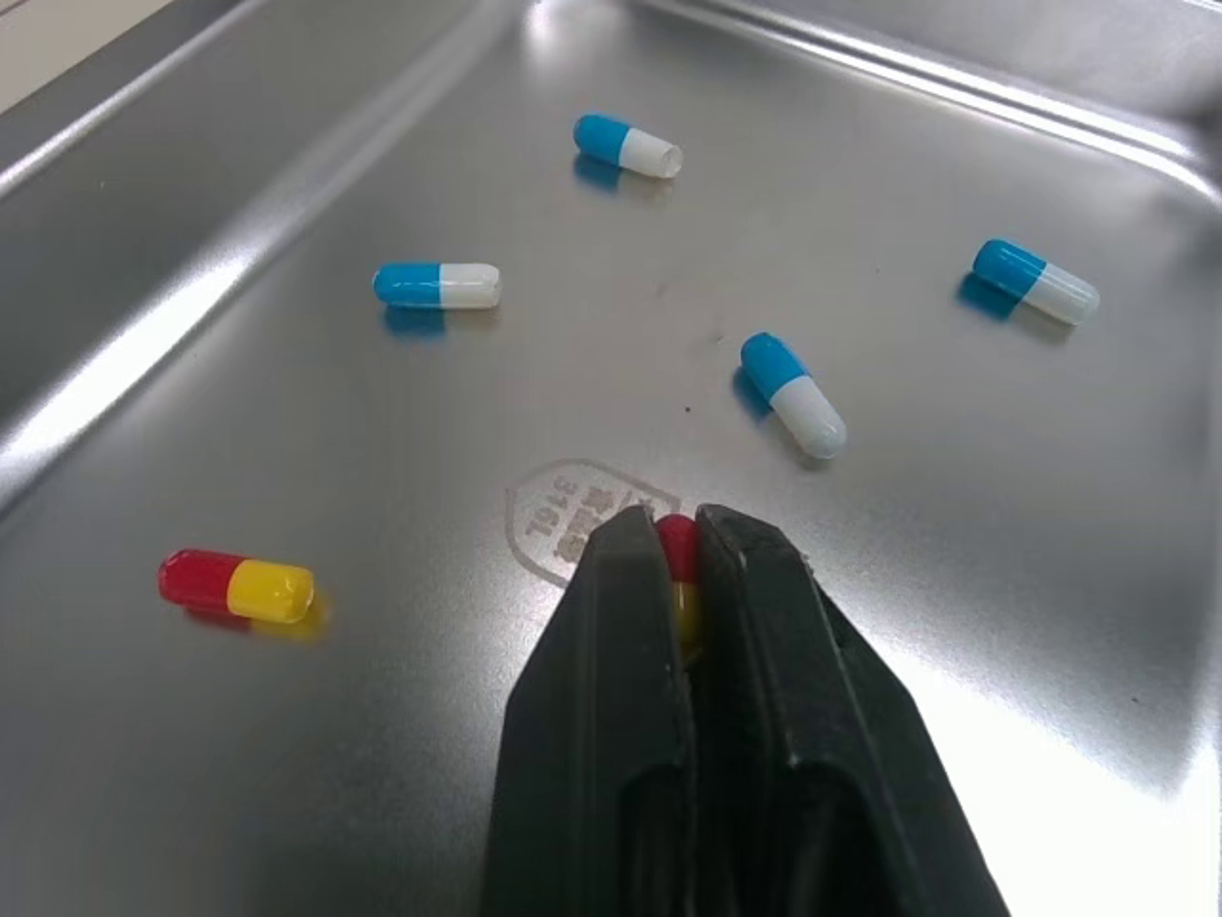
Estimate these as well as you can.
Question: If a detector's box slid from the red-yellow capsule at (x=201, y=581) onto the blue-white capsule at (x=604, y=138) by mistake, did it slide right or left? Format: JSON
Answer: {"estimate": "right"}

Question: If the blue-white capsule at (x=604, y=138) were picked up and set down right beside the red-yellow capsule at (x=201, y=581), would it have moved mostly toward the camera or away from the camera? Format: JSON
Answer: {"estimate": "toward the camera"}

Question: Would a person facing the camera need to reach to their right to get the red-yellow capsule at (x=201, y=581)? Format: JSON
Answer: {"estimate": "yes"}

